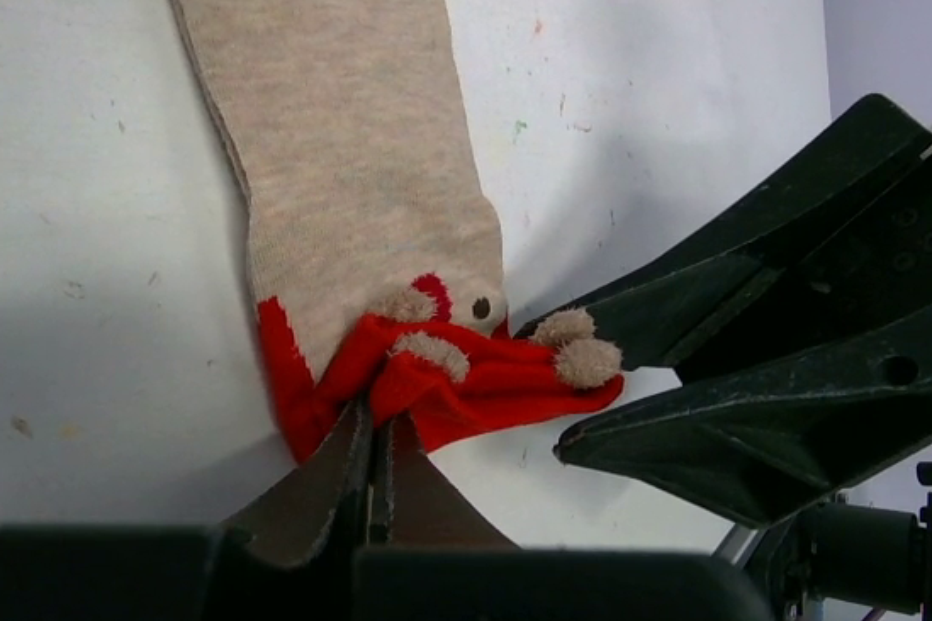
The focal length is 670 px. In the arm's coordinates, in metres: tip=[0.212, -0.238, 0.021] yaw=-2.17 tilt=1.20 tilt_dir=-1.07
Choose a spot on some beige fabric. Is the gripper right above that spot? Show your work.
Beige fabric: at (314, 26)
Where the gripper would land: (381, 415)
Offset right in the image ≈ -0.015 m
Offset up in the image ≈ 0.090 m
Image right, in the arm's axes = (cos(yaw), sin(yaw)) = (cos(-2.17), sin(-2.17)) = (-0.564, -0.826)
Image up, in the arm's axes = (-sin(yaw), cos(yaw)) = (0.826, -0.564)
Move = offset right · image right + offset up · image up = -0.015 · (-0.564, -0.826) + 0.090 · (0.826, -0.564) = (0.083, -0.038) m
Target = tip + move = (0.212, -0.238) + (0.083, -0.038) = (0.295, -0.276) m
Length of the move = √(0.083² + (-0.038)²) = 0.091 m
Lined up (within 0.02 m)? 0.091 ≥ 0.02, so no
